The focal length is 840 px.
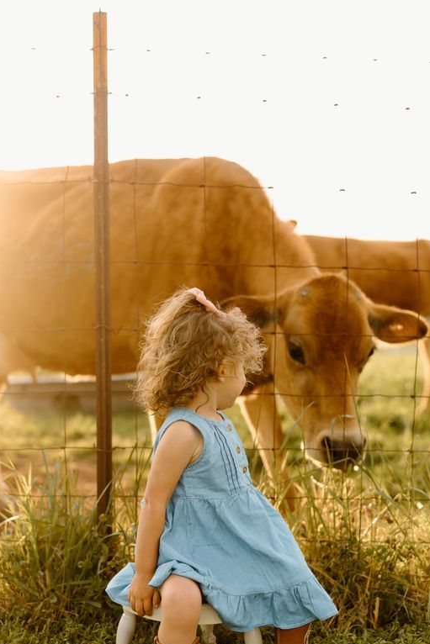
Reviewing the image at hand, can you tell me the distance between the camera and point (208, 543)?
8.50 feet

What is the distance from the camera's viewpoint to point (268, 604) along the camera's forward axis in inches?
102

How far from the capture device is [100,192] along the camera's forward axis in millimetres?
3652

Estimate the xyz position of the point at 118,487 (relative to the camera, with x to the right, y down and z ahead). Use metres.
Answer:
(-0.42, 0.72, 3.63)

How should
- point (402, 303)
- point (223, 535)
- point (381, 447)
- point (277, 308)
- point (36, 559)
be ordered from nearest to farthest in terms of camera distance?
point (223, 535) < point (36, 559) < point (277, 308) < point (381, 447) < point (402, 303)

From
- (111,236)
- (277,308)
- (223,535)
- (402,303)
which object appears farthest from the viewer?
(402,303)

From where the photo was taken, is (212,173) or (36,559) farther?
(212,173)

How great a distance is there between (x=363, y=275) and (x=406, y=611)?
458 cm

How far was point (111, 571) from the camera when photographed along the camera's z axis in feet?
11.1

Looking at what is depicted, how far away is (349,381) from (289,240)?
3.65 feet

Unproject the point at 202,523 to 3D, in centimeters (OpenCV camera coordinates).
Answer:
(-4, 63, 261)

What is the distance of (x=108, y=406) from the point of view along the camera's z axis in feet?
11.8

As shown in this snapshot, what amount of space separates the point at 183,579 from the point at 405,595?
117 cm

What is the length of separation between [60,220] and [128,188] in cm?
54

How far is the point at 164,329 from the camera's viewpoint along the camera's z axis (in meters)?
2.75

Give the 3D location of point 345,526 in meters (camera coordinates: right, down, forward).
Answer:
(0.54, 0.85, 3.44)

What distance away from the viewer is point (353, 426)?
4064 mm

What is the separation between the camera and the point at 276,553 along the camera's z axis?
103 inches

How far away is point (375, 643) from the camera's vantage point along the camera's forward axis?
2958 mm

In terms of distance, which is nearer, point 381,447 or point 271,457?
point 271,457

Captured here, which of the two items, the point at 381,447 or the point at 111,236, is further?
the point at 381,447

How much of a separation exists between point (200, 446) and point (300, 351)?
6.08 feet

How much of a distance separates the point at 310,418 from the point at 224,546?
5.63 ft
